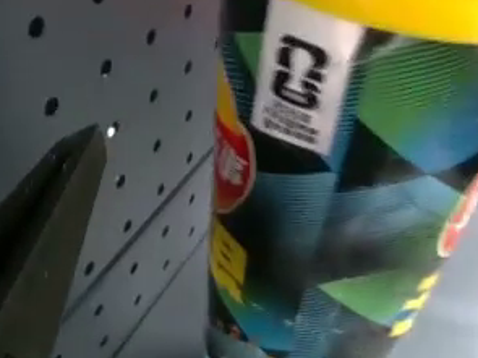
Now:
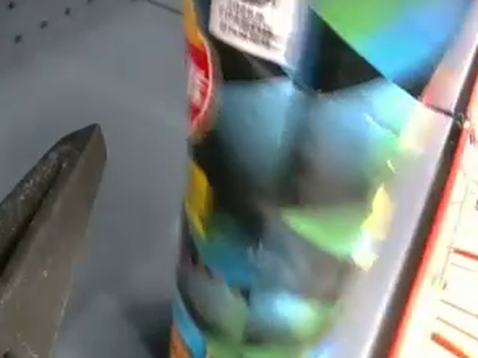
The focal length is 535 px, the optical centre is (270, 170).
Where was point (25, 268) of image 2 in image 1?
on the gripper
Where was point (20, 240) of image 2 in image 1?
on the gripper
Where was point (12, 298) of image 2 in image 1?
on the gripper
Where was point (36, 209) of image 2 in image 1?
on the gripper
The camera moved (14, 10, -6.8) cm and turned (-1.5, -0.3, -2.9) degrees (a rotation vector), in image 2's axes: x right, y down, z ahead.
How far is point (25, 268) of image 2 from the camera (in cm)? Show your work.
Match in image 1: it moves with the camera, so can't triangulate
Depth by eye ≈ 8.4 cm
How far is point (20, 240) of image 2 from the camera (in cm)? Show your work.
Match in image 1: it moves with the camera, so can't triangulate
Depth by eye ≈ 9.0 cm
